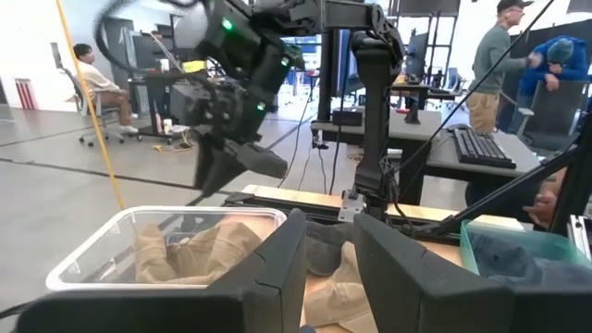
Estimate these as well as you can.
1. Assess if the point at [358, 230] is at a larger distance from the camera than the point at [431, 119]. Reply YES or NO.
NO
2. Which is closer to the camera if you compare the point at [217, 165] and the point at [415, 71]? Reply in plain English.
Measured from the camera, the closer of the point at [217, 165] and the point at [415, 71] is the point at [217, 165].
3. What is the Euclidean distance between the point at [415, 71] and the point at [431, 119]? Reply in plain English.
The point at [431, 119] lies at a distance from the point at [415, 71] of about 2372 millimeters.
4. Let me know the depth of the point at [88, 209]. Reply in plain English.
The point at [88, 209] sits 2526 millimeters from the camera.
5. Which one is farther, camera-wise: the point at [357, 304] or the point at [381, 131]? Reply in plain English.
Of the two, the point at [357, 304] and the point at [381, 131], the farther is the point at [381, 131].
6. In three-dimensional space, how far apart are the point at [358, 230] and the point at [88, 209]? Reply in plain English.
The real-world distance between the point at [358, 230] and the point at [88, 209] is approximately 3045 millimeters.
